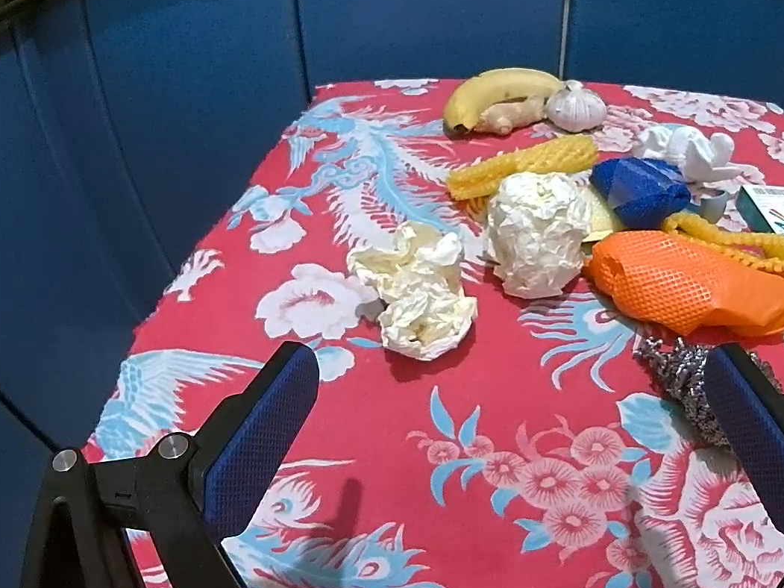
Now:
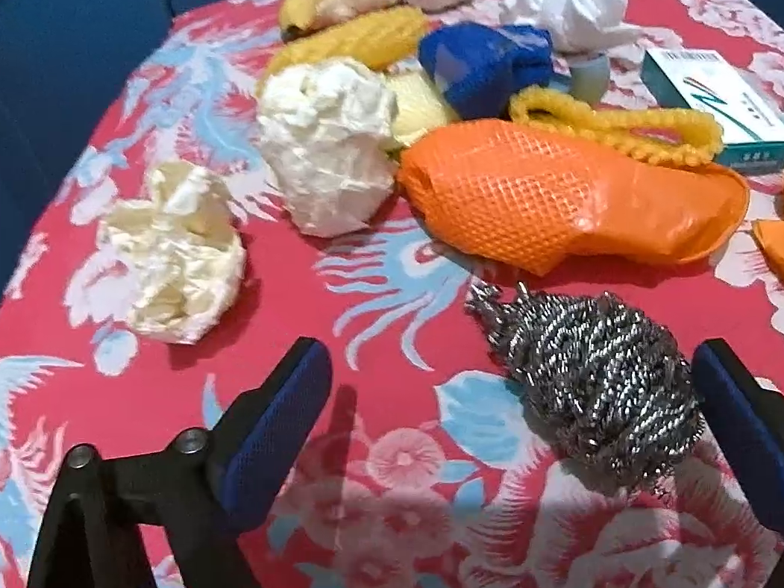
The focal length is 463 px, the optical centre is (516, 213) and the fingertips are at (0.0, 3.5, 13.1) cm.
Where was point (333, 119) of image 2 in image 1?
[563, 217]
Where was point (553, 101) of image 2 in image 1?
[695, 222]
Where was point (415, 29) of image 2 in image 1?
[588, 155]
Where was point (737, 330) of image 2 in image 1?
out of view
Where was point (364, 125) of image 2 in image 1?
[580, 224]
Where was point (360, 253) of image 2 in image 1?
[554, 313]
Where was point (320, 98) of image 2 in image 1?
[559, 202]
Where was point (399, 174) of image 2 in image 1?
[588, 261]
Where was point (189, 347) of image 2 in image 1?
[423, 364]
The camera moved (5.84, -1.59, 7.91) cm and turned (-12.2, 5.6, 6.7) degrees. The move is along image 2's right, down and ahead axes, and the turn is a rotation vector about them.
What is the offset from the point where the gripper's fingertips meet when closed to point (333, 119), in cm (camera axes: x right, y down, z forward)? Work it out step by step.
Match in image 1: (563, 217)
Lens distortion: too large to triangulate
Depth by eye ≈ 14.2 cm
Right of the camera ≈ -6.0 cm
Down from the camera ≈ -3.1 cm
Offset = (right, down, depth) - fingertips = (-6.0, -3.1, 14.2) - (0.0, 3.5, 13.1) = (-6.0, -6.6, 1.1) cm
Is that point where the fingertips would close? no
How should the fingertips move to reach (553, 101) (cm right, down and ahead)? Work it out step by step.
Match in image 1: (695, 222)
Lens distortion: too large to triangulate
Depth by eye ≈ 17.0 cm
Right of the camera = (x - centre x) · depth / focal length = (553 - 516) · 17.0 / 463 = 1.4 cm
Down from the camera = (y - centre y) · depth / focal length = (101 - 213) · 17.0 / 463 = -4.1 cm
Offset = (right, down, depth) - fingertips = (1.4, -4.1, 17.0) - (0.0, 3.5, 13.1) = (1.4, -7.6, 3.9) cm
Is that point where the fingertips would close? no
